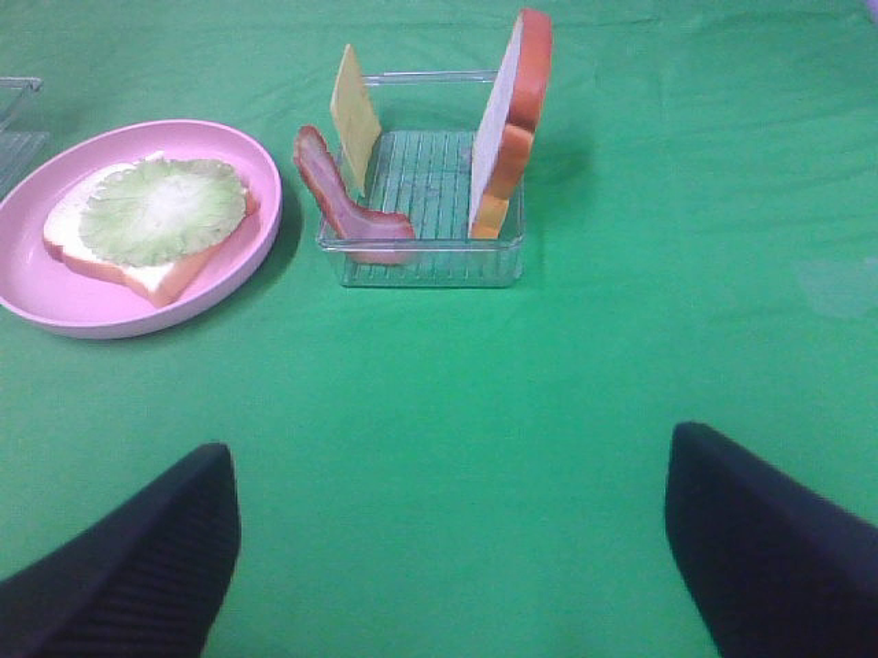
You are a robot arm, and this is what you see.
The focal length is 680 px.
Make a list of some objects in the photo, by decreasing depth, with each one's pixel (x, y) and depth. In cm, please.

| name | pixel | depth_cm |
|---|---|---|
| tan rectangular food slice | [353, 114] | 51.5 |
| pink plate | [36, 288] | 47.1 |
| white bread slice | [161, 285] | 45.3 |
| white bread slice | [504, 139] | 41.5 |

